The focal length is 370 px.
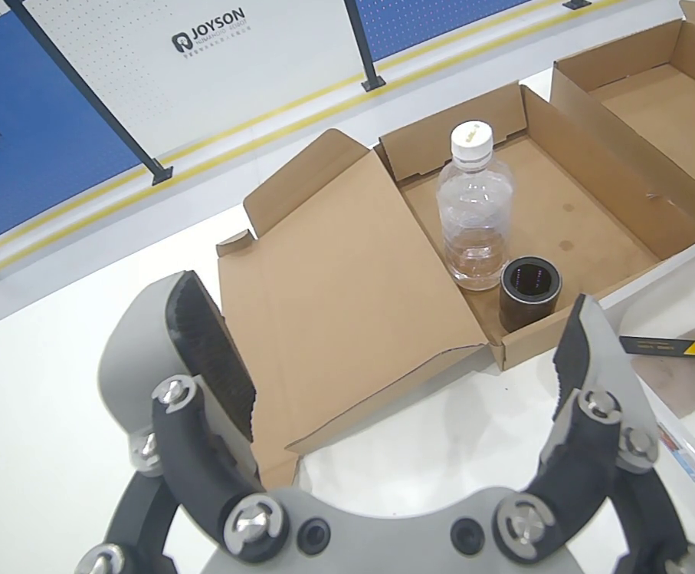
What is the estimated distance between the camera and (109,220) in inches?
91.62

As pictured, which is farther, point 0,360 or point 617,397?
point 0,360

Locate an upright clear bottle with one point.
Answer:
(476,218)

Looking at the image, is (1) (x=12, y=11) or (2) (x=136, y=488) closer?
(2) (x=136, y=488)

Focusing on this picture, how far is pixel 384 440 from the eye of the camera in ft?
1.113

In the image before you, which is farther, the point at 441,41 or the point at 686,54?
the point at 441,41

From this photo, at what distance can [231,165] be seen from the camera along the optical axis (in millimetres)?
2230

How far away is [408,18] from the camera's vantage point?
80.94 inches

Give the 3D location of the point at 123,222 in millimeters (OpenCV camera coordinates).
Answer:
(-1314, -377, 2258)

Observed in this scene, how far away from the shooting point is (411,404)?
34.8 cm

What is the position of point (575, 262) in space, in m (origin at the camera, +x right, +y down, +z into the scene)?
(0.243, -0.026, 0.366)

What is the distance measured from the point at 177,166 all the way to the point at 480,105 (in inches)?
93.38

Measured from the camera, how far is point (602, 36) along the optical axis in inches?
71.24

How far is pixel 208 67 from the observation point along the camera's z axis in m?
2.051

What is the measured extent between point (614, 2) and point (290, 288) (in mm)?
2862

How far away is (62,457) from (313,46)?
2274mm

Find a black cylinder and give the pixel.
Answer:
(529,295)

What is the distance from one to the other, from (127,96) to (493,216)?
8.022 feet

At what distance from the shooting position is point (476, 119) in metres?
0.468
